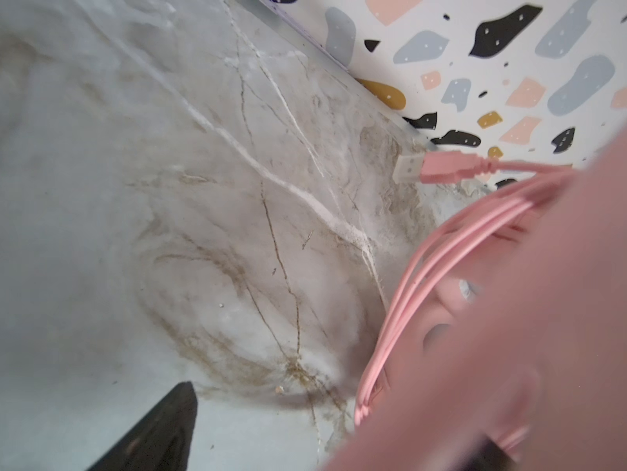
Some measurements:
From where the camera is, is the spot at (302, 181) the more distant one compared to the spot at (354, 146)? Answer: no
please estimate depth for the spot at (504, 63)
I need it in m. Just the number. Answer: 0.232
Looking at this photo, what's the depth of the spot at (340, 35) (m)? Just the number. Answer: 0.224
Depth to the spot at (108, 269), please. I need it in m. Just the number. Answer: 0.112
